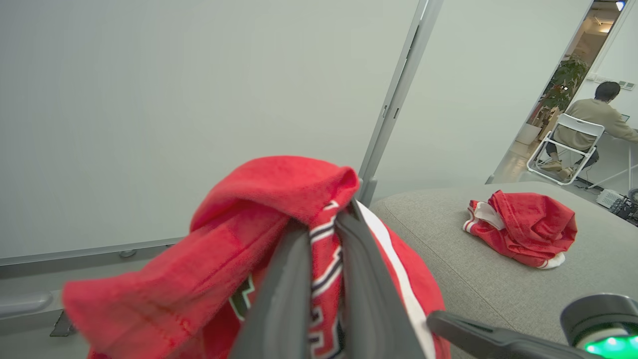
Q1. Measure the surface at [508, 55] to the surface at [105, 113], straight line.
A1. 125 cm.

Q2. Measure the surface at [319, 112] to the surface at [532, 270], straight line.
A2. 54 cm.

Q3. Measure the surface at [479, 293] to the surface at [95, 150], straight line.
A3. 71 cm.

